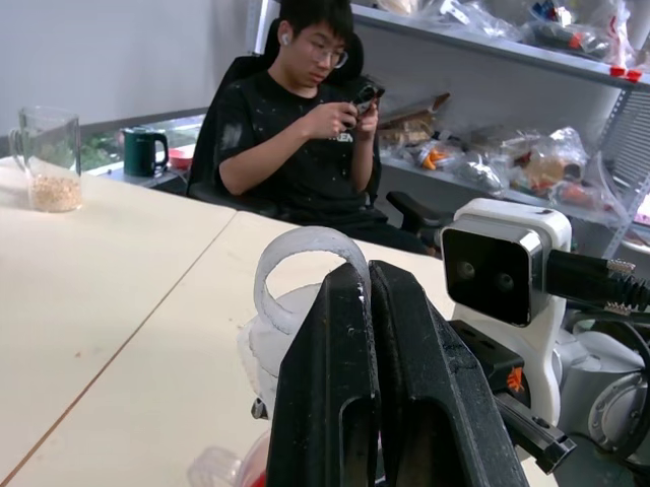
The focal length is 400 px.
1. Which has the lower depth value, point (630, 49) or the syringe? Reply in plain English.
No syringe in view, so I can't say.
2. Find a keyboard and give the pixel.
The camera can't see the keyboard from here.
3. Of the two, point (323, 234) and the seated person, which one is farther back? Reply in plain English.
The seated person.
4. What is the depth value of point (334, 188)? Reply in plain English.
The depth is 107.8 cm.
